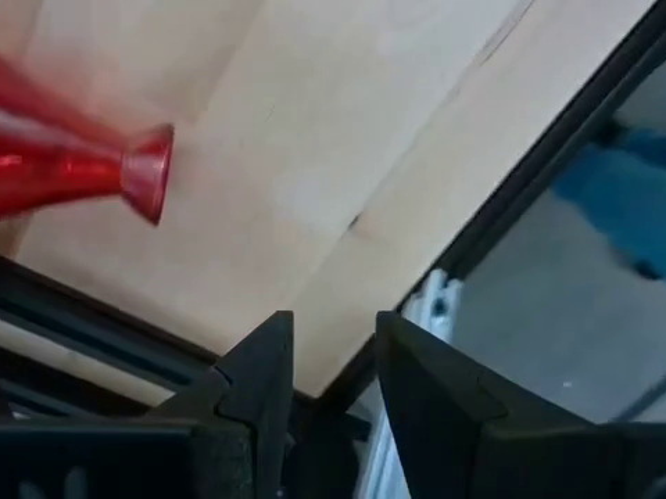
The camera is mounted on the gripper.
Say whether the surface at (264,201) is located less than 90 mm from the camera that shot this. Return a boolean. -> False
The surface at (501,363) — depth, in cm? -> The surface at (501,363) sits about 141.6 cm away.
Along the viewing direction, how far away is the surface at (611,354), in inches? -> Roughly 58.0 in from the viewpoint.
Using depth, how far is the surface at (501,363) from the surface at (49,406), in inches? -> They're about 54.6 in apart.
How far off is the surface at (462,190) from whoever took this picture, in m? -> 0.233 m, roughly.
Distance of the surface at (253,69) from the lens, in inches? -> The surface at (253,69) sits about 7.6 in away.
